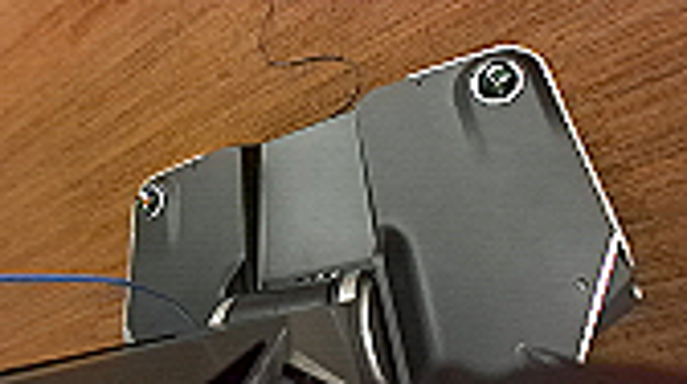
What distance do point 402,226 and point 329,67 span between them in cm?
51.7

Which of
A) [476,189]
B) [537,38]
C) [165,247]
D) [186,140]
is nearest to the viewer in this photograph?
[476,189]

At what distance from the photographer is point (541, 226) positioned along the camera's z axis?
386 millimetres

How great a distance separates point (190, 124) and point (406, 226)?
72.9 cm

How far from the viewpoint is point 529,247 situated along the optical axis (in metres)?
0.386

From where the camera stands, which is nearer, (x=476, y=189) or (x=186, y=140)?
(x=476, y=189)

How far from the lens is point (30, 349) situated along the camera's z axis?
3.447ft

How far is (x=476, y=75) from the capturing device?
43.4 cm

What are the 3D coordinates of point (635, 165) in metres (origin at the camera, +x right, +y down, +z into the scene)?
(0.464, -0.042, 0.585)

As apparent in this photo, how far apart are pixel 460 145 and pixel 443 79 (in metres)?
0.088

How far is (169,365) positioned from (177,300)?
408 mm

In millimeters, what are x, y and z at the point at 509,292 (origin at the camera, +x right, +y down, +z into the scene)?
(172, 104, 384)

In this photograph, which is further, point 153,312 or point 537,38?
point 537,38

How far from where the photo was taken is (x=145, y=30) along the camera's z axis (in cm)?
108.0

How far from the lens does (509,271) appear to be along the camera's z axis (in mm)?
388

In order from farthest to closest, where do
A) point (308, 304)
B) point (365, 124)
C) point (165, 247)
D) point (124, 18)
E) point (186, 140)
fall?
point (124, 18), point (186, 140), point (165, 247), point (365, 124), point (308, 304)

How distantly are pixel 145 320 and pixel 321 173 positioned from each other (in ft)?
1.125

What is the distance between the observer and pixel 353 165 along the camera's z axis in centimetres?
49.5

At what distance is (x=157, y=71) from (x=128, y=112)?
0.144m

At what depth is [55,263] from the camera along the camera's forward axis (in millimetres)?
1054

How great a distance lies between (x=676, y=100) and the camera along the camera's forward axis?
22.73 inches

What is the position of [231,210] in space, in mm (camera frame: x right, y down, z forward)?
(-162, 27, 534)

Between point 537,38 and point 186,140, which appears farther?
point 186,140
